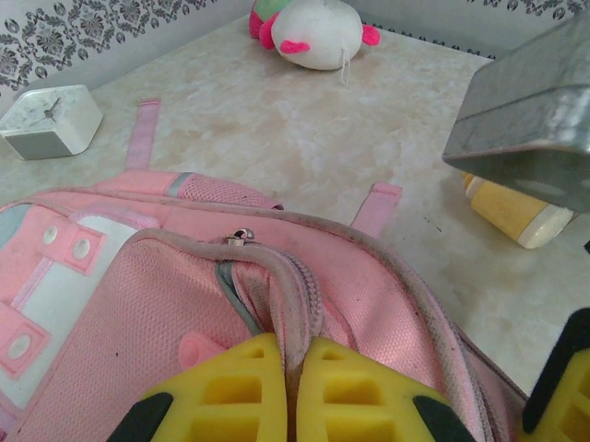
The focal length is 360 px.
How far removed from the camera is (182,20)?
0.57 m

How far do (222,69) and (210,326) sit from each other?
1.560 feet

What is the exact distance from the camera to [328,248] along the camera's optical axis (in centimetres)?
13.3

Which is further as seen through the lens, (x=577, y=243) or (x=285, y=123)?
(x=285, y=123)

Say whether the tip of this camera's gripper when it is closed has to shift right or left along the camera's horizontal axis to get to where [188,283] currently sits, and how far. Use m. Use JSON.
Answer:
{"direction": "left", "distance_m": 0.039}

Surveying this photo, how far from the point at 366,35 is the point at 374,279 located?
46.2 centimetres

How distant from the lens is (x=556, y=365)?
3.97 inches

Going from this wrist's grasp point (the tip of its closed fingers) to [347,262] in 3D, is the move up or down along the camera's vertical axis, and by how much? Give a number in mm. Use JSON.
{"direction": "up", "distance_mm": 21}

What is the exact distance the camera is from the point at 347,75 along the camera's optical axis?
1.614 ft

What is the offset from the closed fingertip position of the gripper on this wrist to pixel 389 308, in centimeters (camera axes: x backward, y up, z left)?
(-1.2, 1.0, -2.9)

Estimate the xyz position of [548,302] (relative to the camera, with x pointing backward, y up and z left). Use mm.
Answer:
(-268, -59, -193)

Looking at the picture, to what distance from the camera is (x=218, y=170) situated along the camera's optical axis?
381mm

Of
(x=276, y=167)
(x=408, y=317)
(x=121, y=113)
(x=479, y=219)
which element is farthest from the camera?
(x=121, y=113)

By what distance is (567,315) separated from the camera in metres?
0.26

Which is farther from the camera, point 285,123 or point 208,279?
point 285,123

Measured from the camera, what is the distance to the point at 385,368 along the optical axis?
73 mm

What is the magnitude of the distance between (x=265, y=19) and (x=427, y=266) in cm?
44.0

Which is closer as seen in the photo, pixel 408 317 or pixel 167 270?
pixel 408 317

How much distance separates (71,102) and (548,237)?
1.635 ft

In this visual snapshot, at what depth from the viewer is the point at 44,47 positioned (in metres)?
0.45

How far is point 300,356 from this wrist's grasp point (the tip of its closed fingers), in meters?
0.02

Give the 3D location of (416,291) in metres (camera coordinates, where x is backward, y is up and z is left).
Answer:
(-0.105, -0.020, -0.037)

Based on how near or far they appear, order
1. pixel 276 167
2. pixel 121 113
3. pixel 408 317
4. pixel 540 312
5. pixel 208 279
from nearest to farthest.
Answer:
pixel 408 317
pixel 208 279
pixel 540 312
pixel 276 167
pixel 121 113

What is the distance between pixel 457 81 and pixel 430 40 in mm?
192

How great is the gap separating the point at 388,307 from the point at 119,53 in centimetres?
56.8

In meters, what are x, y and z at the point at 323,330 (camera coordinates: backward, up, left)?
(-0.097, -0.028, -0.009)

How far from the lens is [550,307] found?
265mm
